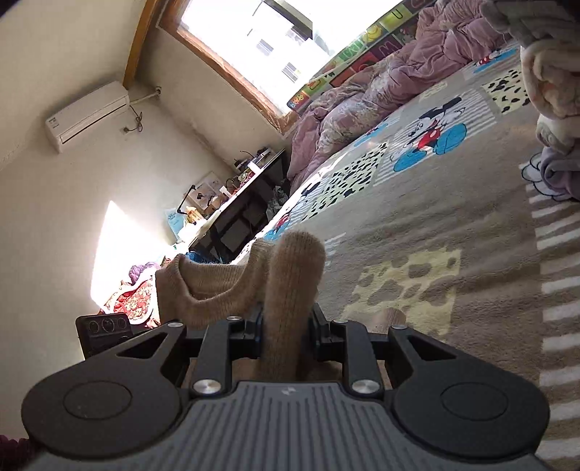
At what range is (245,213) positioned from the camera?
2.42 metres

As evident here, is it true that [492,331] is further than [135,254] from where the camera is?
No

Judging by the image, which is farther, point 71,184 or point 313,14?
point 71,184

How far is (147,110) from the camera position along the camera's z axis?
83.65 inches

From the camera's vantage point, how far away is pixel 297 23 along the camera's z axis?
4.278 feet

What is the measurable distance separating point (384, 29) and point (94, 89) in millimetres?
2440

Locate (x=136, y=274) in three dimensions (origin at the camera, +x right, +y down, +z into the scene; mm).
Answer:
(-910, 179, 1460)

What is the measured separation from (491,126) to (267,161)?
1818 mm

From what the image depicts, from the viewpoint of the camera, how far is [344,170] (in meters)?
0.89

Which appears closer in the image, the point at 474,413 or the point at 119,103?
the point at 474,413

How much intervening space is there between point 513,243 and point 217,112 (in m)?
2.31

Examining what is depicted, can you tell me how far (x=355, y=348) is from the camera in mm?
75

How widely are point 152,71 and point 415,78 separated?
2362 millimetres

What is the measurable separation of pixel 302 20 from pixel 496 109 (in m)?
1.53

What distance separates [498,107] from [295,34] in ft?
5.09

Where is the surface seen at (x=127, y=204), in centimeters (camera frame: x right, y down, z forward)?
(-124.4, -31.0, 183.3)

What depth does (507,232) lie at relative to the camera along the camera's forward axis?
18.8 cm

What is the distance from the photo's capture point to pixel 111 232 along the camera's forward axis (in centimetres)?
171.1

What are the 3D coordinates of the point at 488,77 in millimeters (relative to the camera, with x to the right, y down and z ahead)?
(532, -439, 453)

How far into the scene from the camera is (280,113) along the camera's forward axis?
183.5 cm

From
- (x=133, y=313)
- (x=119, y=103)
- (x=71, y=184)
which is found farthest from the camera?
(x=119, y=103)

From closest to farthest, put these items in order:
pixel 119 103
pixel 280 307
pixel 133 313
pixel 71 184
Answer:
pixel 280 307 < pixel 133 313 < pixel 71 184 < pixel 119 103

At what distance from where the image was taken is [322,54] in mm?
1391
